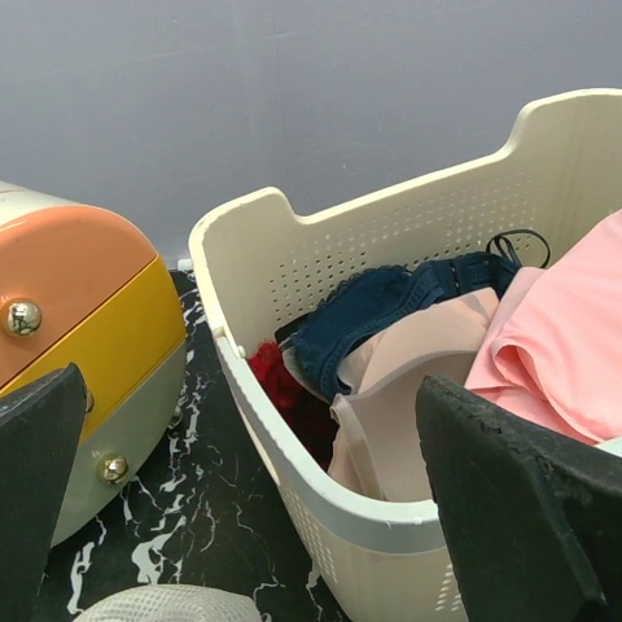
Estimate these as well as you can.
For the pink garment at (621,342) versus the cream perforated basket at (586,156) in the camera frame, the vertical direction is down.
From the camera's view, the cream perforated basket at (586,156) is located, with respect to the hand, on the right.
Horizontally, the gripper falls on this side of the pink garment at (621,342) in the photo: left
